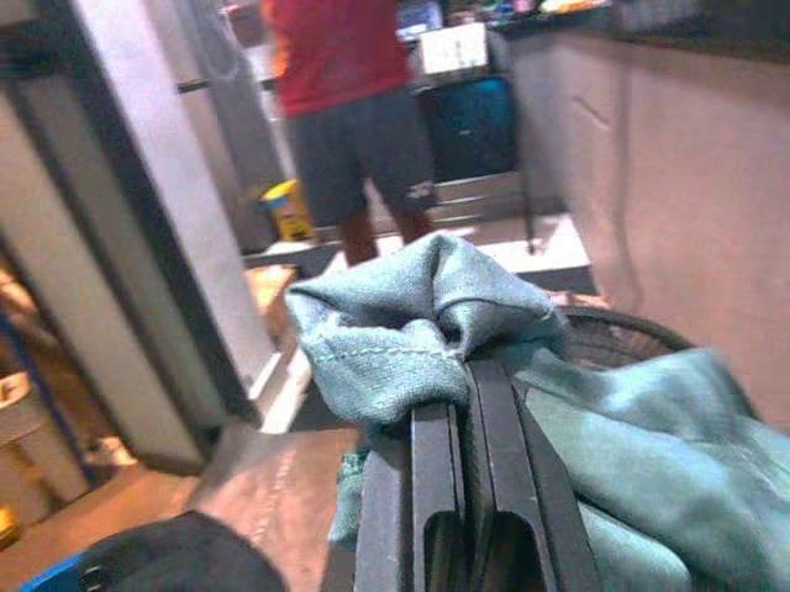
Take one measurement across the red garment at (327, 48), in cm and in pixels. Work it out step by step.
Actual size ≈ 27.1 cm
Edge pixels: (276, 58), (396, 36)
Size in the image = √((396 − 276)² + (58 − 36)²) = 122 px
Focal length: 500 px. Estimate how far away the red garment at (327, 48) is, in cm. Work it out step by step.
Depth = focal length × actual size ÷ size in the image = 500 × 27.1 ÷ 122 = 111.1 cm
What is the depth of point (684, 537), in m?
0.089
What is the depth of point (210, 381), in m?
1.184
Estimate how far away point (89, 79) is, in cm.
91.7
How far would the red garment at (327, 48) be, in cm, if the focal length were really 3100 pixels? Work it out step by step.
Depth = focal length × actual size ÷ size in the image = 3100 × 27.1 ÷ 122 = 688.6 cm
